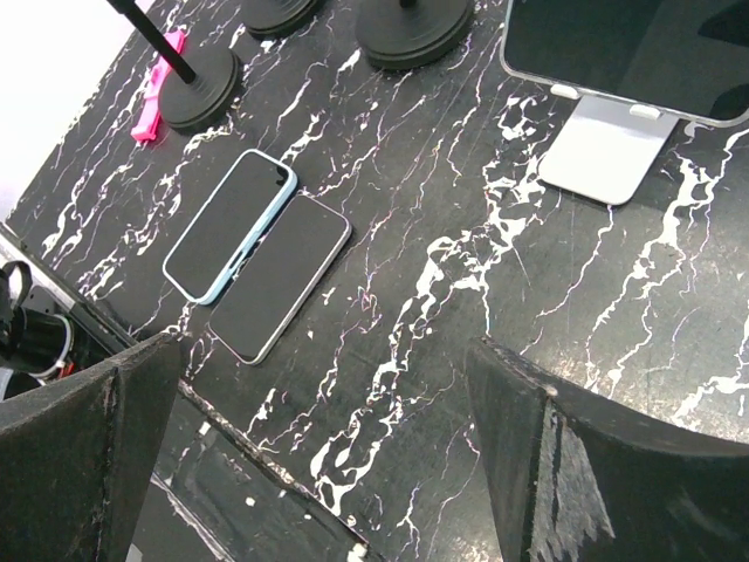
fingertips → the white stand located at (612, 137) (metres) = 0.308
claw tip to the phone stand located at (409, 29) distance (metres) = 0.409
